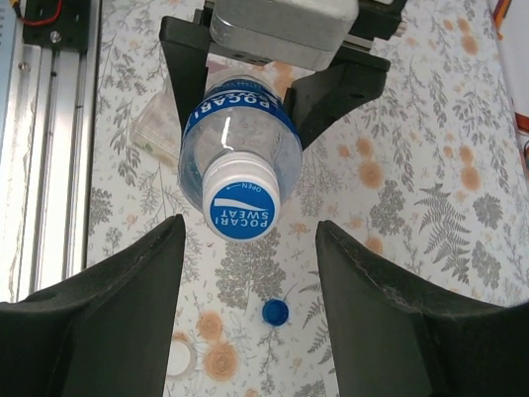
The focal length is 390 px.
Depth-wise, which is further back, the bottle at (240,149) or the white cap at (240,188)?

bottle

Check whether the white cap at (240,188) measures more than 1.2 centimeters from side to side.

Yes.

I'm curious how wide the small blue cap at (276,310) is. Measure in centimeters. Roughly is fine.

3

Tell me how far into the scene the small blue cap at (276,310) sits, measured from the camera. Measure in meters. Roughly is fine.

0.47

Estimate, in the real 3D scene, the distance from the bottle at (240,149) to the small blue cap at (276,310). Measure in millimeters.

355

